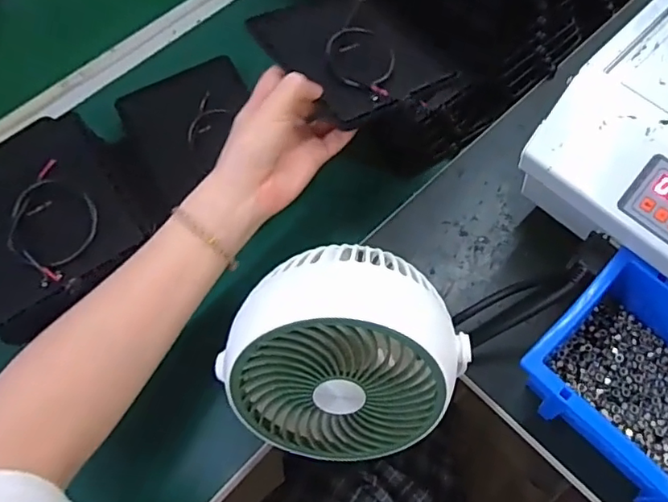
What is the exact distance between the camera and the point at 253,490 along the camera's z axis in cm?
67.2

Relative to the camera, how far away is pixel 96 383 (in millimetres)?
375

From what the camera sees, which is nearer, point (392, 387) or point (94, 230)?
point (392, 387)

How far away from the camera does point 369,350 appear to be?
1.044 feet

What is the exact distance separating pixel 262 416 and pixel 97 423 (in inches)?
4.07

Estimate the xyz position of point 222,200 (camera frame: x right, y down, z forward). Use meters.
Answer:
(-0.072, -0.036, 0.400)

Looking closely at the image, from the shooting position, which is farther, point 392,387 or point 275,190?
point 275,190

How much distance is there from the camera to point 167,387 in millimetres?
507

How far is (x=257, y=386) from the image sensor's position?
0.356 meters

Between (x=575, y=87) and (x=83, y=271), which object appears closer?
(x=575, y=87)

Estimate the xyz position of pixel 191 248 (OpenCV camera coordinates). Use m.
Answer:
(-0.091, -0.003, 0.395)

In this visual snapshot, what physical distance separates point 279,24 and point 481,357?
32.9 centimetres

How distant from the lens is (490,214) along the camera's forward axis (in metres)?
0.470

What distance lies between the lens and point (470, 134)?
516mm

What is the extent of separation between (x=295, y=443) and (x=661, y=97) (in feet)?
1.086

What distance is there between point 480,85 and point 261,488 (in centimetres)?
52.3

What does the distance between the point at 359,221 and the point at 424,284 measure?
0.202 meters

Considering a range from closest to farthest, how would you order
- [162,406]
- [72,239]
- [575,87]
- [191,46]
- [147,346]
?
[575,87], [147,346], [72,239], [162,406], [191,46]

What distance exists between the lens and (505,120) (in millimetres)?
514

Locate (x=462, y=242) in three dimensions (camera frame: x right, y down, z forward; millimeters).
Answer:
(117, -8, 466)

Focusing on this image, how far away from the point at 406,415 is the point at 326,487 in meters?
0.335

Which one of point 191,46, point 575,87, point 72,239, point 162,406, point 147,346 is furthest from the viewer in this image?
point 191,46

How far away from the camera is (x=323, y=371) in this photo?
333 mm
